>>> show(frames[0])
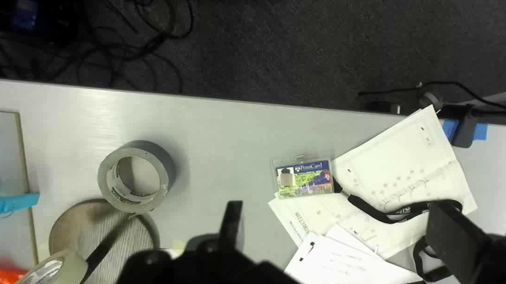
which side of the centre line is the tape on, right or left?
left
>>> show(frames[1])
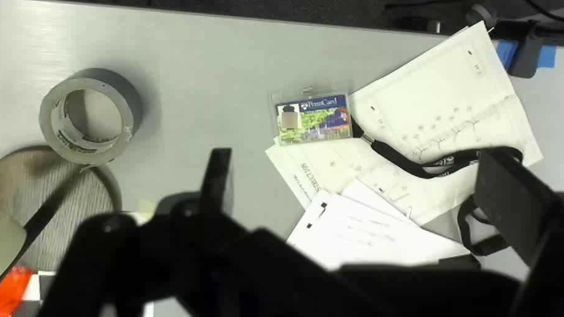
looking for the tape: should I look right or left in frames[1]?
left
